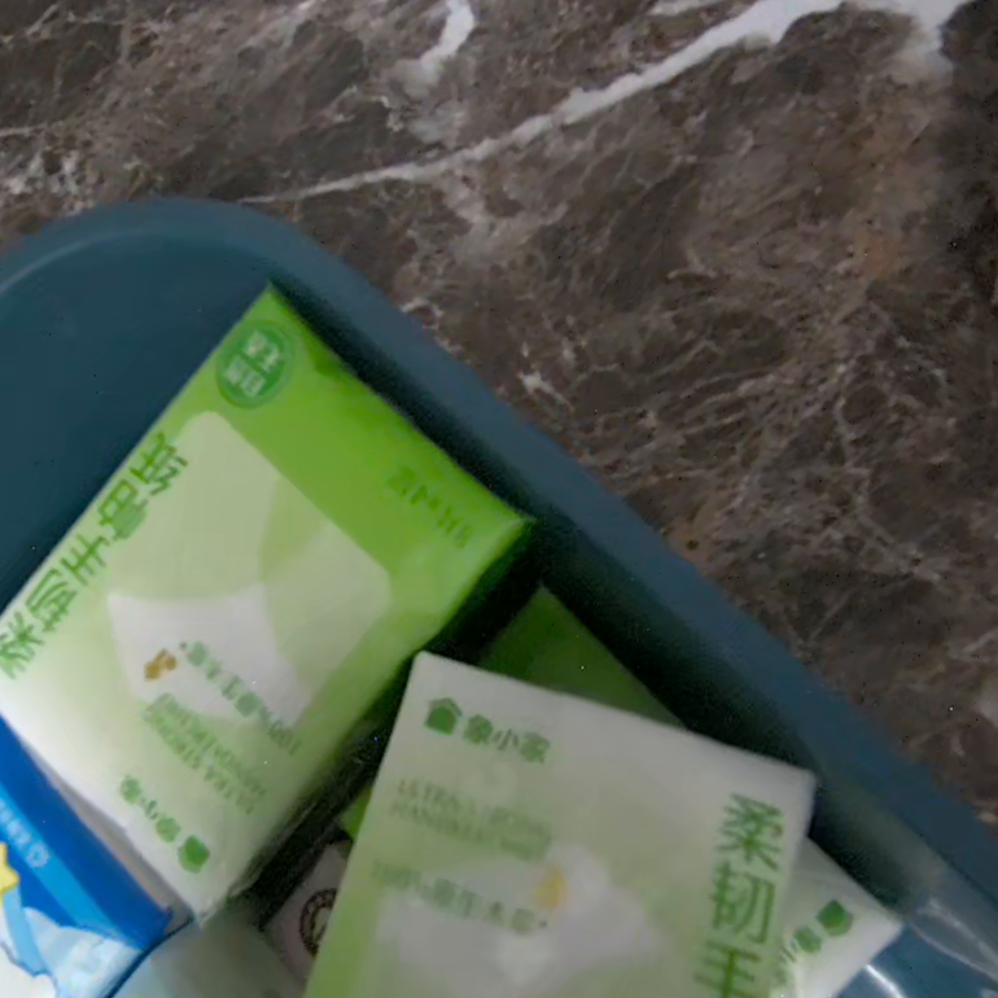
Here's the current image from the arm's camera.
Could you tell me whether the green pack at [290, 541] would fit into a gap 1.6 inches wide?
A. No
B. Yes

A. No

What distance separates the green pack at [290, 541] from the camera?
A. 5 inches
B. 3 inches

A. 5 inches

